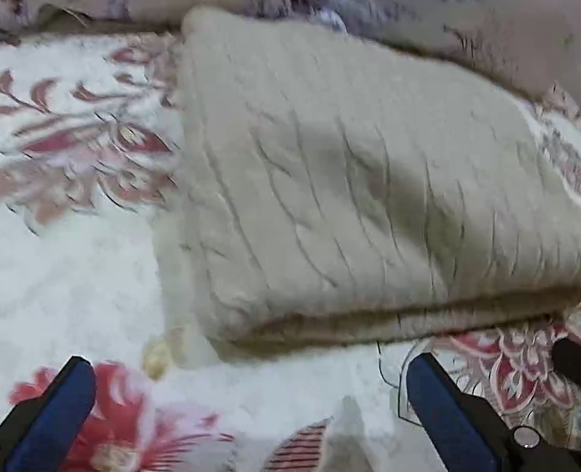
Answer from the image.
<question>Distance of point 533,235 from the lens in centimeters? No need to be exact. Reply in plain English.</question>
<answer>Depth: 14 cm.</answer>
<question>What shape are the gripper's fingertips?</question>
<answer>Rounded at the ends</answer>
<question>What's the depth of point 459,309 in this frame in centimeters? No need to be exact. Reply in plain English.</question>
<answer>Around 15 cm.</answer>
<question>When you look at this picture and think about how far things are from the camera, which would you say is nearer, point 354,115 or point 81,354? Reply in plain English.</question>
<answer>Point 81,354 is in front.</answer>
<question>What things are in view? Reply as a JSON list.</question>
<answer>["beige cable-knit fabric item", "white cloth with red floral pattern", "gripper fingers"]</answer>
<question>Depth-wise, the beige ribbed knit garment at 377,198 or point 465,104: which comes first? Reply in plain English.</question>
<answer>The beige ribbed knit garment at 377,198 sits closer.</answer>
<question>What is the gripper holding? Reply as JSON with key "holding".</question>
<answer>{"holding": null}</answer>
